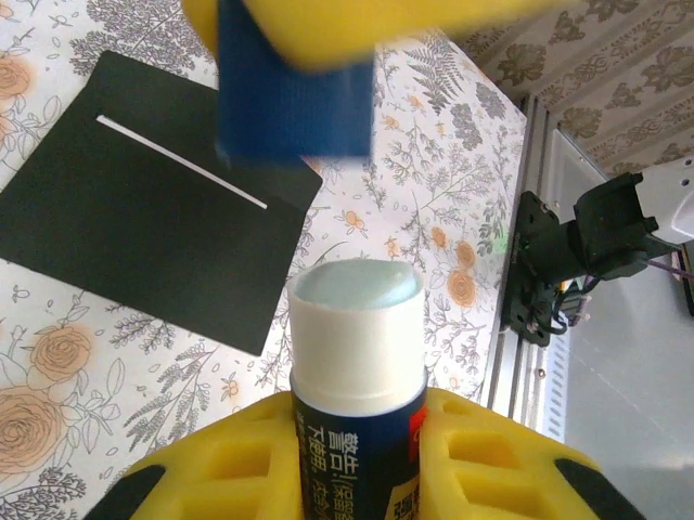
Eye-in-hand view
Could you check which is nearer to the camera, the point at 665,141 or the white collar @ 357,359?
white collar @ 357,359

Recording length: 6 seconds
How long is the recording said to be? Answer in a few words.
6 seconds

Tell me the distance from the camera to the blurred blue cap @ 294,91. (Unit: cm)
5.7

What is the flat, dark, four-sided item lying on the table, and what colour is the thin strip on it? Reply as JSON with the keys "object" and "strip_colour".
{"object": "black sheet", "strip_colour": "white"}

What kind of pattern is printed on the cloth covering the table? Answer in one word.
floral

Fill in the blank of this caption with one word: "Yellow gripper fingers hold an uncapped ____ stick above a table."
glue

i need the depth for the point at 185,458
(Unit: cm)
6.9

